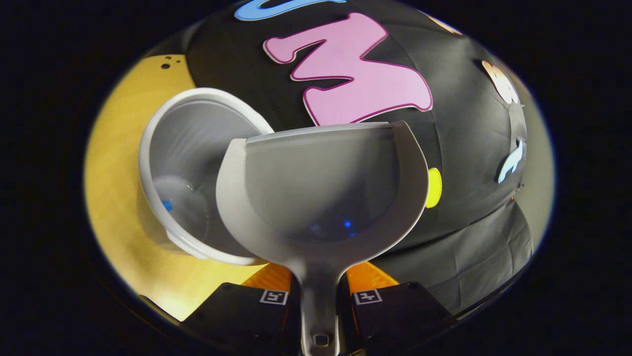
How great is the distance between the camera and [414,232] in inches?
19.72

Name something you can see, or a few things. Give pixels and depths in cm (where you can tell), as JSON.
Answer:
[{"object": "grey dustpan", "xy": [320, 193], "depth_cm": 14.6}, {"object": "small blue scrap", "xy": [167, 204]}, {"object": "bin", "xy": [185, 163]}]

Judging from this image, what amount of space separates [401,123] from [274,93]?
317mm

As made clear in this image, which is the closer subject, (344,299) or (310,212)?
(344,299)

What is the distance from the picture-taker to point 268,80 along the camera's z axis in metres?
0.304

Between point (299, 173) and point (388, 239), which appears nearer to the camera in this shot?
point (388, 239)

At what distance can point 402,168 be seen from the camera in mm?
138

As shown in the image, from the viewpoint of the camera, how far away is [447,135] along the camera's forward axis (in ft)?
1.138

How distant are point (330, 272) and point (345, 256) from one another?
0.76 inches

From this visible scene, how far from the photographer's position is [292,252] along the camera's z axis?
0.118 metres

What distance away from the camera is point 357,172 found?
0.475 feet

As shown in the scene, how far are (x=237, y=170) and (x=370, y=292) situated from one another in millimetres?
167

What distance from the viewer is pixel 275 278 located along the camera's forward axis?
0.085 m

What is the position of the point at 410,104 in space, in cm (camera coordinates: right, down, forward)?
(23.3, -21.9, 30.1)

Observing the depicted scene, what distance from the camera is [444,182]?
417 mm

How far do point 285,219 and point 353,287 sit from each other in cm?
9.3

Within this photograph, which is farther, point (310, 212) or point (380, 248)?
point (310, 212)

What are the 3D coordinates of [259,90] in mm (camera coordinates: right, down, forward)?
(-144, -260, 315)
